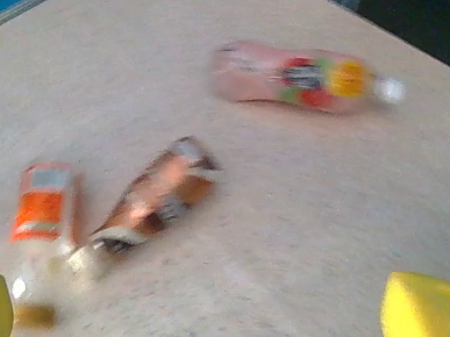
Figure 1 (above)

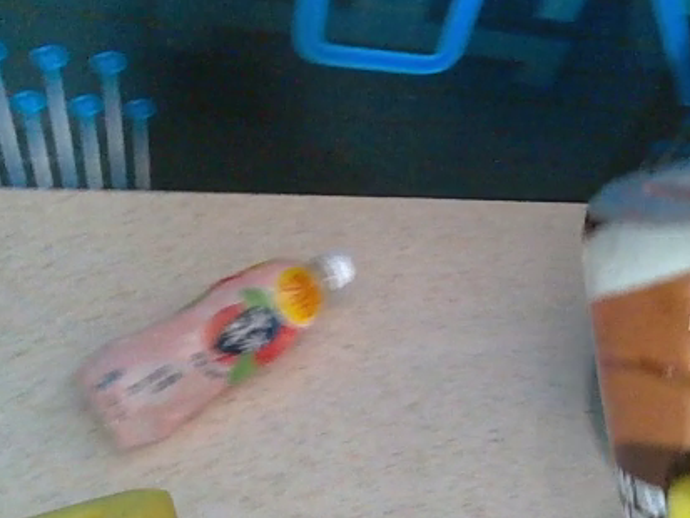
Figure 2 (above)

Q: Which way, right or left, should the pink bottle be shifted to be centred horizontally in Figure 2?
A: Right
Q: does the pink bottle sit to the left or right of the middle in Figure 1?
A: Right
